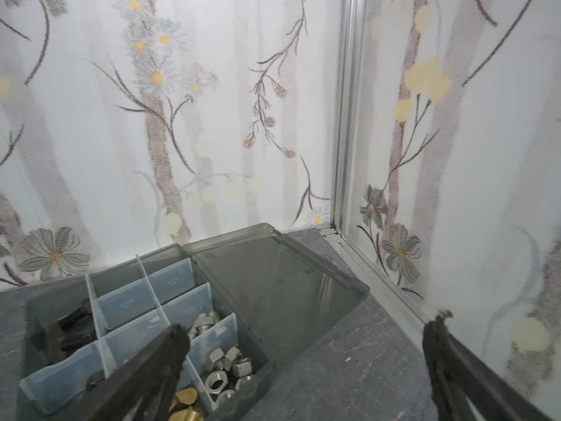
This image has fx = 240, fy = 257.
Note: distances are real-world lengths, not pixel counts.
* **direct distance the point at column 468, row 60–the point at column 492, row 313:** 0.31 m
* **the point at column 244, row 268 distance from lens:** 0.47 m
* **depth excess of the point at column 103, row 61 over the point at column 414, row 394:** 0.15 m
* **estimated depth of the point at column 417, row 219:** 0.40 m
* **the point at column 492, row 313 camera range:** 0.30 m
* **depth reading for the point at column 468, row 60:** 0.28 m
